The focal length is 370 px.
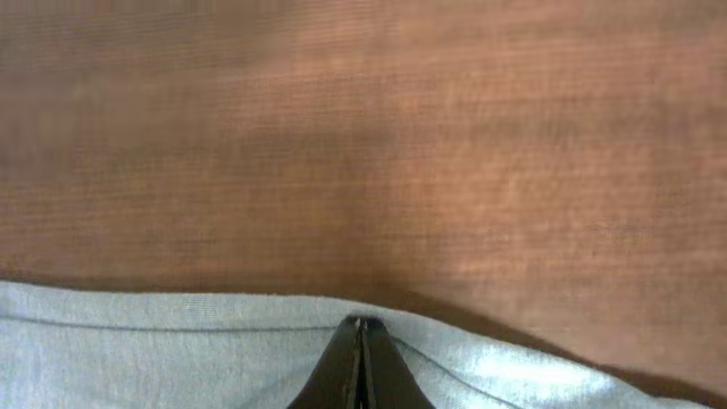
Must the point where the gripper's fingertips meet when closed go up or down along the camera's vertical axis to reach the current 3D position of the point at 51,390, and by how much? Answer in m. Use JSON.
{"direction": "down", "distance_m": 0.017}

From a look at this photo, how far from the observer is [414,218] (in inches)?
4.01

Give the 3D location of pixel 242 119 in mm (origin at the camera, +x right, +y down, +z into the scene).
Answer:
(-34, -24, 108)

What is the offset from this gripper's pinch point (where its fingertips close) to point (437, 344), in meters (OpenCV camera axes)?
(0.020, 0.002, 0.001)

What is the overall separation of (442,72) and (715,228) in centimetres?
8.4

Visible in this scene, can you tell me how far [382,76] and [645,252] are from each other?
0.284 ft

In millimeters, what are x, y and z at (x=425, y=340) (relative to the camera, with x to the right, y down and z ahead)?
(17, 36, 96)

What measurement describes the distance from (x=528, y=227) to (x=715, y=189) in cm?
5.1

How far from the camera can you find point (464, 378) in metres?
0.095

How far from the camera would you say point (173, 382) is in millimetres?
100

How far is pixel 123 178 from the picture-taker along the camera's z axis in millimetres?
107

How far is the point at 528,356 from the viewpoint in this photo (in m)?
0.095

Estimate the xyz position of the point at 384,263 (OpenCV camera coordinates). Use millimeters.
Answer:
(7, 16, 101)

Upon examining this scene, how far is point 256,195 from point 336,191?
23 mm

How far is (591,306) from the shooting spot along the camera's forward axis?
0.318 feet

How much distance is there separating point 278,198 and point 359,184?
2.3 cm

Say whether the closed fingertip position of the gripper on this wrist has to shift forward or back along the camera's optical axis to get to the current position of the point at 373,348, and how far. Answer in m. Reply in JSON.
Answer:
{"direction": "back", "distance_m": 0.021}

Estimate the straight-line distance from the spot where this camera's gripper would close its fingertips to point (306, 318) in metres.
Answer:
0.015

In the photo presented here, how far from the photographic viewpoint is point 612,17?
10.5 centimetres

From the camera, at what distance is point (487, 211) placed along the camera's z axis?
3.97 inches

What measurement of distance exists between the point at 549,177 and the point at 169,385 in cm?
11.9

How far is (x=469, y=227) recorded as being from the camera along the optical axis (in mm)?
101
